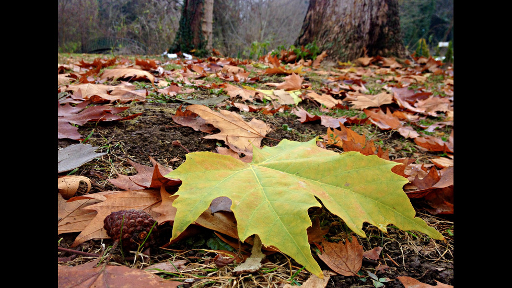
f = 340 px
* **the orange leaf near x=343, y=256 width:** 3.3 centimetres
* **true width of the pine cone:** 3.0 centimetres
* **Euclidean distance the large green maple leaf near x=293, y=193 to the reddish-brown leaf near x=85, y=117:** 31.0 centimetres
